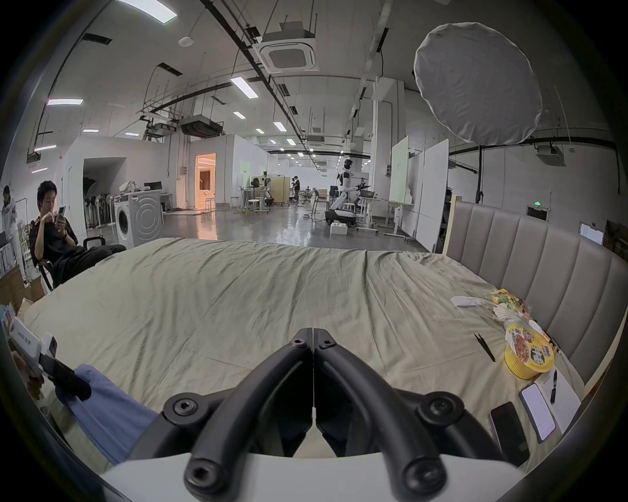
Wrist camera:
Query: Tell me the distance from the viewpoint to the spot at pixel (253, 353). No need to be exact. Say it as you would aloud.
Result: thirty-two centimetres
Query: In this image, is the spot at pixel (414, 272) over 200 centimetres away from the camera?
Result: no
Query: Guess how far the spot at pixel (443, 273) is from the lens. No need to be exact. Say it as you would aloud.
Result: seventy-one centimetres
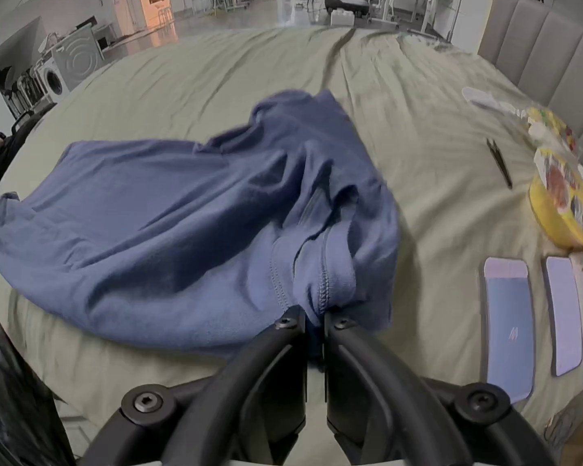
Query: Tell me the distance from the viewpoint to the spot at pixel (230, 65). No need to be exact. Say it as you would aloud.
Result: forty-four centimetres
Query: In this image, is the spot at pixel (322, 183) over 40 centimetres away from the camera?
Result: no
Query: Guess how far the spot at pixel (302, 166) is from the lens. No need to be exact. Say it as you would aloud.
Result: twenty-two centimetres
